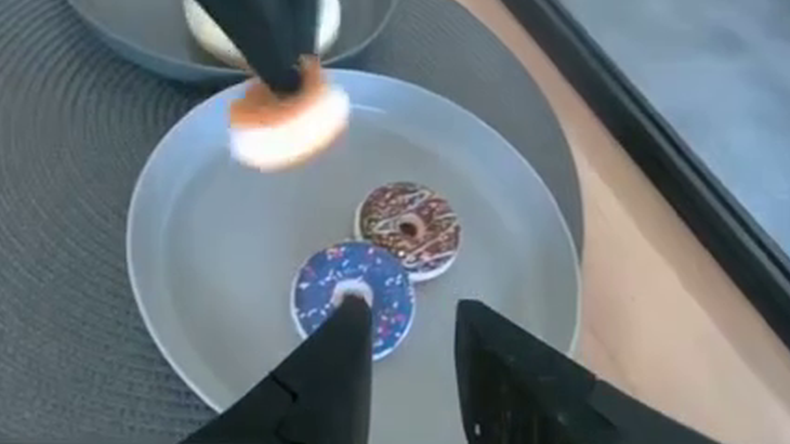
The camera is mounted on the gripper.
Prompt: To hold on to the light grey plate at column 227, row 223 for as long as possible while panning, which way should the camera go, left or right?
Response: left

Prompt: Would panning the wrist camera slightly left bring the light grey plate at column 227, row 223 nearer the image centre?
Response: yes

